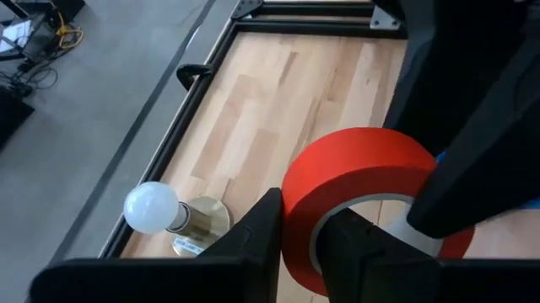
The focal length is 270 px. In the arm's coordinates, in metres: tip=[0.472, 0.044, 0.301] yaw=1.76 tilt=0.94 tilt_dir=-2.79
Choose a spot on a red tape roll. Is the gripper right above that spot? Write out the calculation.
Red tape roll: pixel (370, 182)
Where the gripper would land: (297, 201)
Gap right in the image ≈ 0.025 m
Gap up in the image ≈ -0.008 m, ignoring height (the point only appears above the landing spot because of the viewpoint)
Image right, in the arm's axes = (cos(yaw), sin(yaw)) = (cos(1.76), sin(1.76)) = (-0.188, 0.982)
Image up, in the arm's axes = (-sin(yaw), cos(yaw)) = (-0.982, -0.188)
Move = gap right × image right + gap up × image up = 0.025 × (-0.188, 0.982) + (-0.008) × (-0.982, -0.188) = (0.003, 0.026) m
Target = tip + move = (0.472, 0.044) + (0.003, 0.026) = (0.475, 0.070) m
Distance to move = √(0.003² + 0.026²) = 0.026 m
Lined up (within 0.02 m)? 0.026 ≥ 0.02, so no
